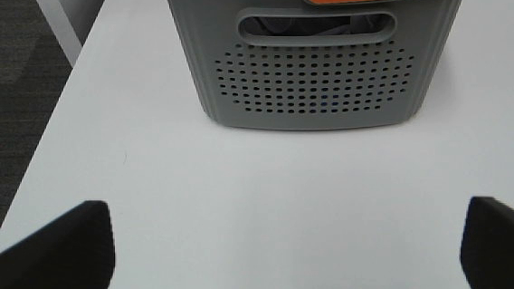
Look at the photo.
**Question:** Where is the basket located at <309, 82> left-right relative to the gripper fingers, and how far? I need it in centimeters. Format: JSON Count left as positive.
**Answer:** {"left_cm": -2.2}

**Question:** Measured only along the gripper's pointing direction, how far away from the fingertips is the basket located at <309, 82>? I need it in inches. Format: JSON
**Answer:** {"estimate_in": 10.7}

